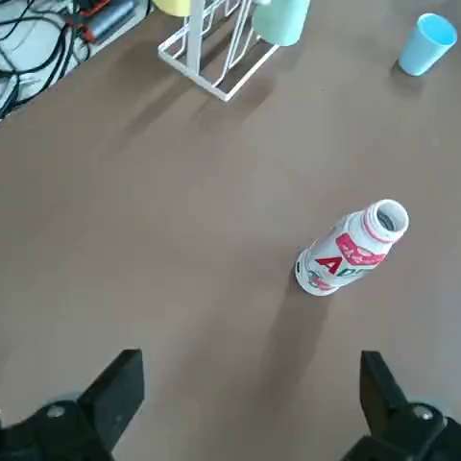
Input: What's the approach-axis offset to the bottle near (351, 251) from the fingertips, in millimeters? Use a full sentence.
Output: The forward offset of the bottle near (351, 251) from the gripper's fingertips along the gripper's axis is 220mm.
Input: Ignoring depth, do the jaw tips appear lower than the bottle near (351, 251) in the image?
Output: Yes.
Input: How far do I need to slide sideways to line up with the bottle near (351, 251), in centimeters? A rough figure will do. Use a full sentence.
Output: To be in line with the bottle near (351, 251), the fingertips should slide 8cm to the right.
